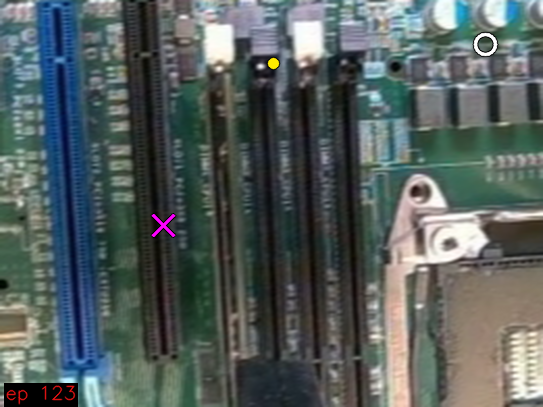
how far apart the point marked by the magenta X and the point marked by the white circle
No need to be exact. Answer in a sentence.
I get 95 mm.
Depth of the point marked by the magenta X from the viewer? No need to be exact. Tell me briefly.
Estimated at 204 mm.
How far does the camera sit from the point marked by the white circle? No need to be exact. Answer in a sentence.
The depth is 213 mm.
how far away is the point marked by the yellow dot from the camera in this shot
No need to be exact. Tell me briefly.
About 197 mm from the camera.
